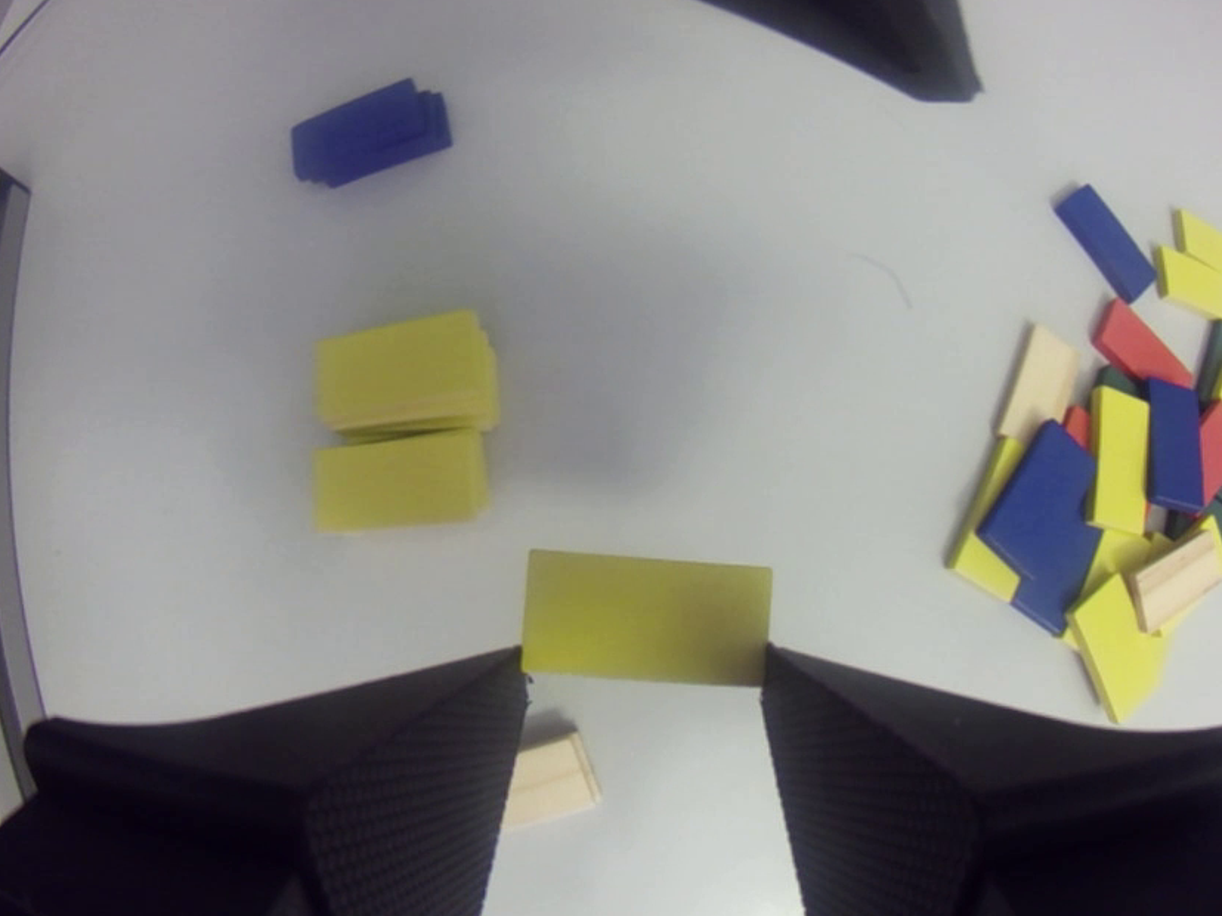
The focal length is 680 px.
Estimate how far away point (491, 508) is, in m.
0.171
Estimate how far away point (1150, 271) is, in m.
0.182
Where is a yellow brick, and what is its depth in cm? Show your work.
Pixel: (636, 619)
Opposite edges: (525, 610), (767, 628)
Span in the image = sqrt((767 - 525)^2 + (628 - 610)^2) = 243 px
Physical span: about 5.1 cm
Distance from the camera = focal length * physical span / span in the image = 680 * 5.1 / 243 = 14.3 cm
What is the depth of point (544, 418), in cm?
17.5
